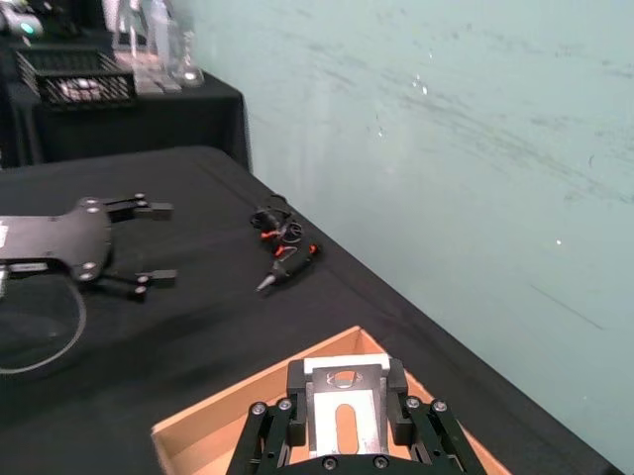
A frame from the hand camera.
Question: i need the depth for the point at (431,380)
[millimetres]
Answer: 390 mm.

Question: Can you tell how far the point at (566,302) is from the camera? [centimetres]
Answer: 58.7 cm.

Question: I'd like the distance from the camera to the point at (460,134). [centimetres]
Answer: 65.9 cm.

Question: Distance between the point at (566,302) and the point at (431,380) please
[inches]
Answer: 13.1 in.

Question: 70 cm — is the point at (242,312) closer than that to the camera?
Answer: Yes.

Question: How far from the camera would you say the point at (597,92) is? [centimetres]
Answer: 49.1 cm.

